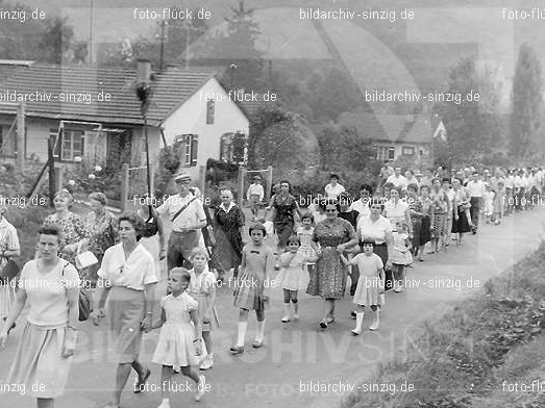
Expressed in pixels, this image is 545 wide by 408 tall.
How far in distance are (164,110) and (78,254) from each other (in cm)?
1809

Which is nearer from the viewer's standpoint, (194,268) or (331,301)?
(194,268)

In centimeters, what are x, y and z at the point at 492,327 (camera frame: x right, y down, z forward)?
(276, 155, 893)

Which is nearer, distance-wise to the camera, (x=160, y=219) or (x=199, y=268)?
(x=199, y=268)

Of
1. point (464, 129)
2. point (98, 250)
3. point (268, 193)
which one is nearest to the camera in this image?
point (98, 250)

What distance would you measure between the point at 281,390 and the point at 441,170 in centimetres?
1148

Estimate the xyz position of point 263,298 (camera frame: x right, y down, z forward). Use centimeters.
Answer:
(-11, 113, 857)

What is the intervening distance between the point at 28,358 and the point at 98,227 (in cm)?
360

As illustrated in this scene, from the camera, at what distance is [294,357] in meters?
8.43

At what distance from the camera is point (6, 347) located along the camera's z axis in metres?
8.41

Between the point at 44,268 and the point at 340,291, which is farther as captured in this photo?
the point at 340,291

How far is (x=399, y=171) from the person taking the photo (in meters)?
18.2

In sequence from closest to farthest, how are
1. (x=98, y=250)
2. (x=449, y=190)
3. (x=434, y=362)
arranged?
(x=434, y=362) < (x=98, y=250) < (x=449, y=190)

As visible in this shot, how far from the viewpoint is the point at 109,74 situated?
95.6ft

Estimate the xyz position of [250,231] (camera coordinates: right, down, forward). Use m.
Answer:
(-0.26, 0.33, 8.51)

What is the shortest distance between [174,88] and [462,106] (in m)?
30.6

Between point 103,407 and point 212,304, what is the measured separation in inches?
59.2

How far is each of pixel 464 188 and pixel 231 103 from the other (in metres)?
16.3

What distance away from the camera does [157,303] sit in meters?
7.38

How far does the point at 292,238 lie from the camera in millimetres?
9488

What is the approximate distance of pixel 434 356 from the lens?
7650mm

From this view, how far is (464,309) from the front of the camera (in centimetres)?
1002

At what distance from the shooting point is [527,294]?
1007 centimetres
